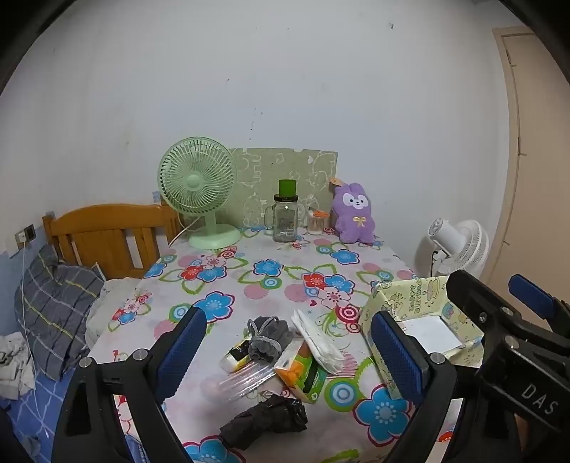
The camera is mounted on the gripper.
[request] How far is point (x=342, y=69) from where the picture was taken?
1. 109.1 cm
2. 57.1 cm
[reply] 2
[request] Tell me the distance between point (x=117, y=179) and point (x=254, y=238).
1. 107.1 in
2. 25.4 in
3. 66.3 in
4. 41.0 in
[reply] 2
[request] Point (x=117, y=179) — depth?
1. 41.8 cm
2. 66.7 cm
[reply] 2
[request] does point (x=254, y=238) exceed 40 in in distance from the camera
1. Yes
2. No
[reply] 2
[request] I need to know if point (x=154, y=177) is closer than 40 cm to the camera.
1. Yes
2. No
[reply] 2
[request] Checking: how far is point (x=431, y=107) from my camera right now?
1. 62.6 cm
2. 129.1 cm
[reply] 1
